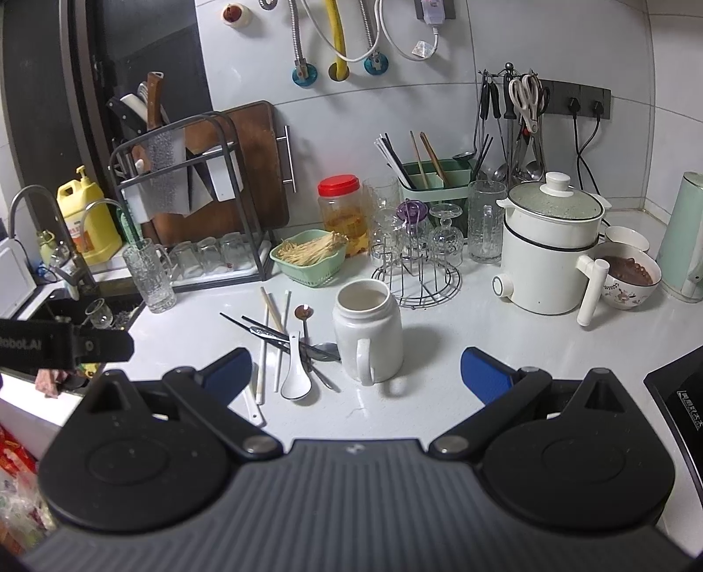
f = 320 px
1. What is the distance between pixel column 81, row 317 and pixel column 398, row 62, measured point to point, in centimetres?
roughly 108.3 centimetres
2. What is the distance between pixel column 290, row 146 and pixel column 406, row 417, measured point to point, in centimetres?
roughly 57.9 centimetres
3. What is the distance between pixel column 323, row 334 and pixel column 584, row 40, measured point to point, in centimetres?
roughly 93.8 centimetres
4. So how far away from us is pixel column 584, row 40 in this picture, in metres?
roughly 0.510 metres
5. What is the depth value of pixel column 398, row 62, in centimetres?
roughly 59.9 centimetres
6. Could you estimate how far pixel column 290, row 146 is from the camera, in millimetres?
roughly 667 millimetres
